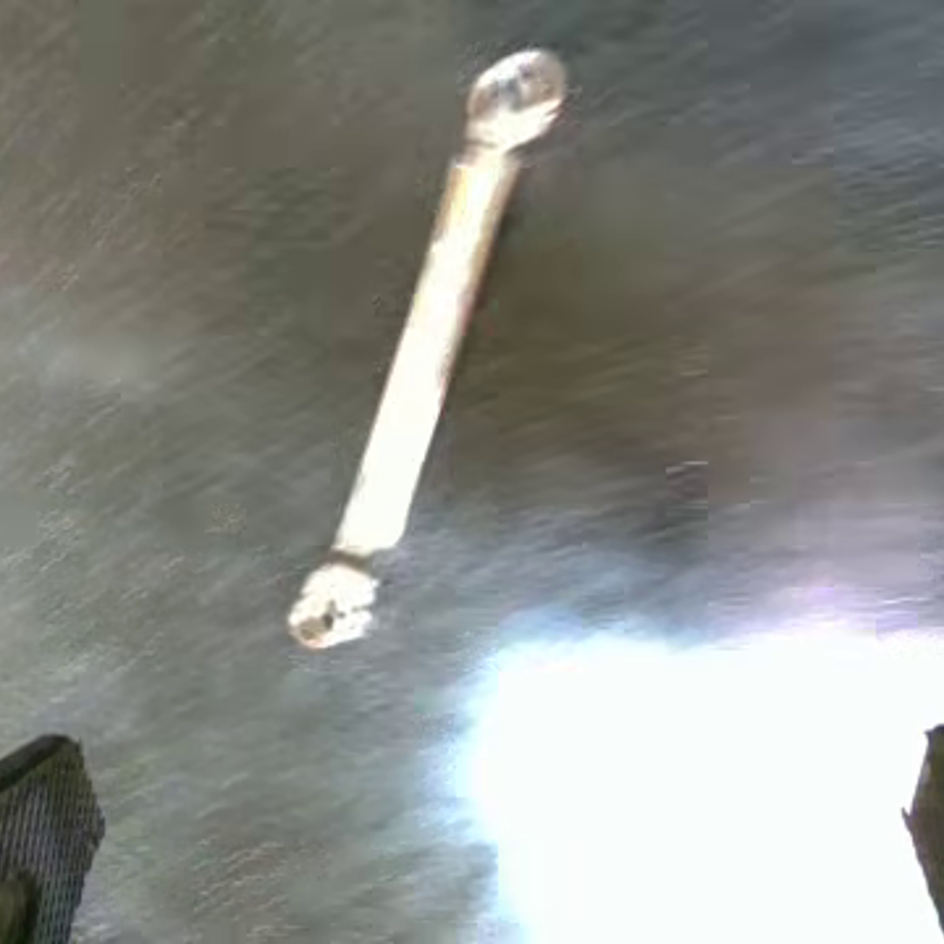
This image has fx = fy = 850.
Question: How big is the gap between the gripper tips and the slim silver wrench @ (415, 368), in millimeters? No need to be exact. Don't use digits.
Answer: One hundred ninety-seven millimetres.

